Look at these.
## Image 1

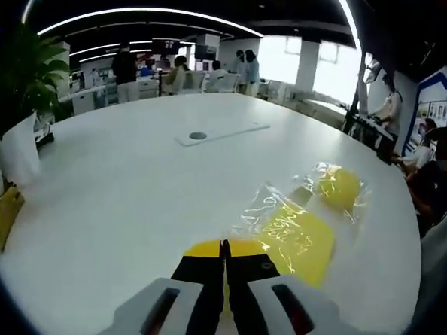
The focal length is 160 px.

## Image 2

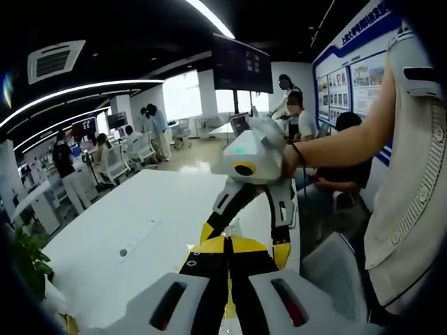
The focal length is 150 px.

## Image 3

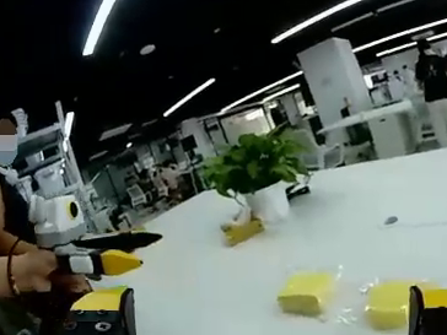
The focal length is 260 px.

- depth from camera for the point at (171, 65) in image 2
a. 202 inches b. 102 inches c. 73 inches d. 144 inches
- d
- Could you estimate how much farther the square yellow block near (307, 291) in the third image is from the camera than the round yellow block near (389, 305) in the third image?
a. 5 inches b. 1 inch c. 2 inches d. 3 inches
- a
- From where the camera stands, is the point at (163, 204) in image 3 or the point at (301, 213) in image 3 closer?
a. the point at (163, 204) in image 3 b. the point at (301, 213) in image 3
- b
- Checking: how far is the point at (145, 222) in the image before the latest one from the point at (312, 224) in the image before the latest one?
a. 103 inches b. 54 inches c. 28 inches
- b
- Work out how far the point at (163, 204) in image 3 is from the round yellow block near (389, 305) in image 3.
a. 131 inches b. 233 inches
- b
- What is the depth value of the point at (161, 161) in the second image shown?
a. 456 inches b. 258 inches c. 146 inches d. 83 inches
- c
